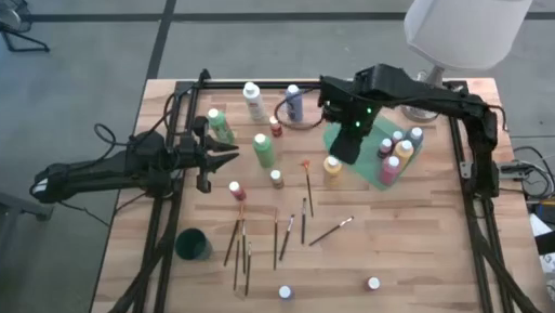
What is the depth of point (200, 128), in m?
0.848
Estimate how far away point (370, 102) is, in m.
0.637
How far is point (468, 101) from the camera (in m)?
0.653
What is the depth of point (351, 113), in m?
0.737
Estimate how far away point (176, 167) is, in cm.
83.2
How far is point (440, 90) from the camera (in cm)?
65.1
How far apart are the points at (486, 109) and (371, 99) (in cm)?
26.9
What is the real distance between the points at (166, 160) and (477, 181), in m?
0.784
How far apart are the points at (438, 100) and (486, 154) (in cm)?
23.4
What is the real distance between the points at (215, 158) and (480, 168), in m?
0.649
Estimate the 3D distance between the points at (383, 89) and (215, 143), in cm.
44.5
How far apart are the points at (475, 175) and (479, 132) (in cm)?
27.1
